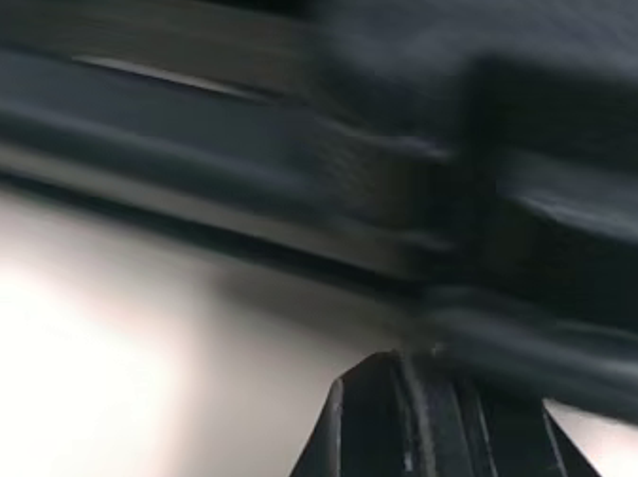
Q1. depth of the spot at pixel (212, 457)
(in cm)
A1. 10.1 cm

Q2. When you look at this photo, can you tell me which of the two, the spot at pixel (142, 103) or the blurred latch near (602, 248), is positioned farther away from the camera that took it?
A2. the spot at pixel (142, 103)

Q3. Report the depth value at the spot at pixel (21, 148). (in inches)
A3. 3.5 in

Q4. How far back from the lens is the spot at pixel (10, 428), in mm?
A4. 111 mm

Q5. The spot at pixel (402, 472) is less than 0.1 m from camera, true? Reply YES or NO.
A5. YES

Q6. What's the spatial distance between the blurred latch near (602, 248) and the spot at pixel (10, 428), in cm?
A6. 9.1 cm

